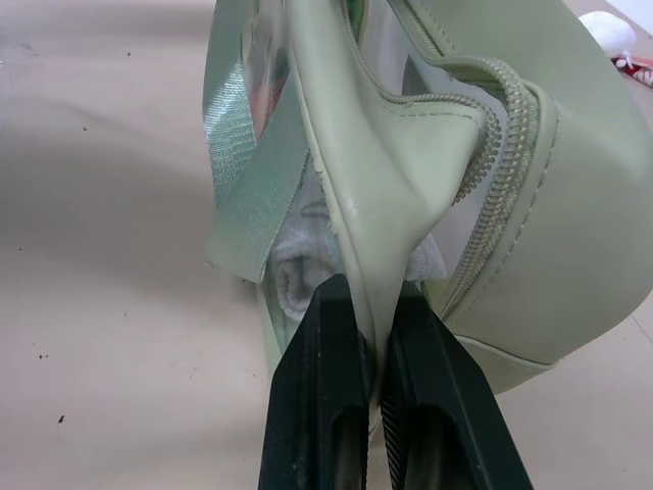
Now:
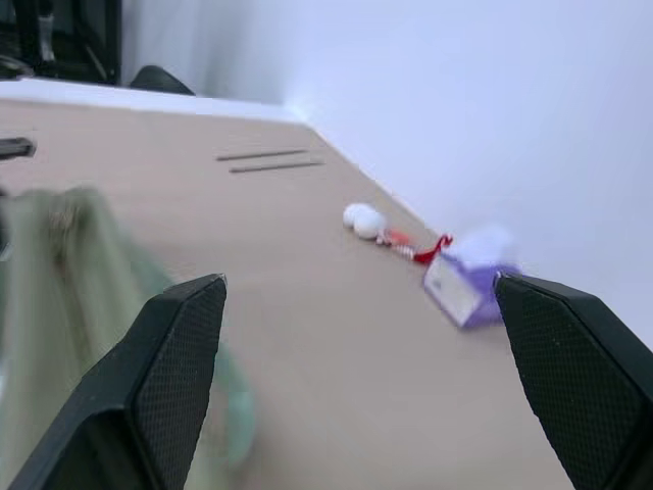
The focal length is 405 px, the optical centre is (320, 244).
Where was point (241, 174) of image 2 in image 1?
out of view
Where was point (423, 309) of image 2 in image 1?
out of view
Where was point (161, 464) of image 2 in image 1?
on the gripper
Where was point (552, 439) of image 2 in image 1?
on the gripper
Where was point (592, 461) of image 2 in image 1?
on the gripper
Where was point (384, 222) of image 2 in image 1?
[633, 38]
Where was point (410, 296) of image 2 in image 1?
out of view
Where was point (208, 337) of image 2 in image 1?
on the gripper
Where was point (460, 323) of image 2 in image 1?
out of view
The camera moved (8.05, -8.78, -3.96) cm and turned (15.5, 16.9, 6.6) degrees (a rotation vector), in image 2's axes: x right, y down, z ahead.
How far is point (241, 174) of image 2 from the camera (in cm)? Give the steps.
Same point in image 1: out of view, so can't triangulate
Estimated depth ≈ 65.6 cm
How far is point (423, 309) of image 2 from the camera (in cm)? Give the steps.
Same point in image 1: out of view, so can't triangulate
Estimated depth ≈ 52.0 cm
